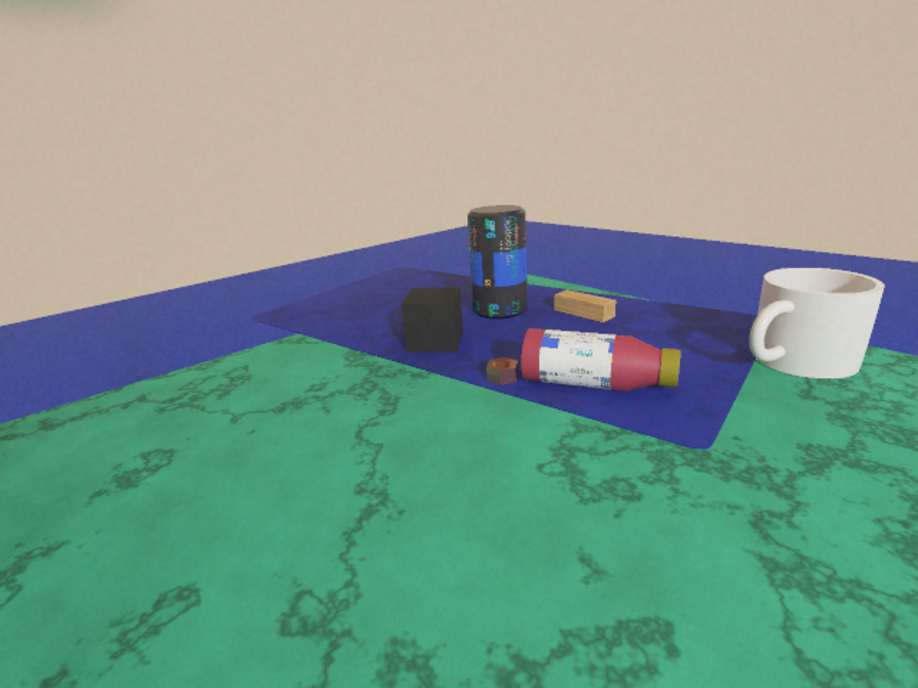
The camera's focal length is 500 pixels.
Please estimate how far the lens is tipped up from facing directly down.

approximately 67°

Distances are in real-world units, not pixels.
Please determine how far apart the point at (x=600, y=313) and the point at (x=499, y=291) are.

approximately 11.3cm

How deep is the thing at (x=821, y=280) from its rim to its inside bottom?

approximately 6.6cm

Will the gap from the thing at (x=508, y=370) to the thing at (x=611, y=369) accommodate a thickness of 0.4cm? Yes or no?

yes

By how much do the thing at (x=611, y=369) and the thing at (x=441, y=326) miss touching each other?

approximately 8.5cm

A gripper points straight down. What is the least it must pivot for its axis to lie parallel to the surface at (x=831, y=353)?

approximately 1°

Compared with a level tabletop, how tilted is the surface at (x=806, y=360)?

approximately 88°

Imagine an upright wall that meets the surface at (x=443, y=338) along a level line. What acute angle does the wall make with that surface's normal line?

approximately 90°

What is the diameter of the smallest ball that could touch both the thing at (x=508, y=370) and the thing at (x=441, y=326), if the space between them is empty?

approximately 6.1cm

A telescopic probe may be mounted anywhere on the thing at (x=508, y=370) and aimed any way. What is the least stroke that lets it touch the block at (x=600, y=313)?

approximately 15.5cm

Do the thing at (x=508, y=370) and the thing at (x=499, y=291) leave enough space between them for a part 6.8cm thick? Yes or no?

yes

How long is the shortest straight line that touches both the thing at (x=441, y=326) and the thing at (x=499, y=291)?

approximately 4.6cm

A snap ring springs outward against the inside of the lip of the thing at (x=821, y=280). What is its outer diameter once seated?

approximately 7.2cm

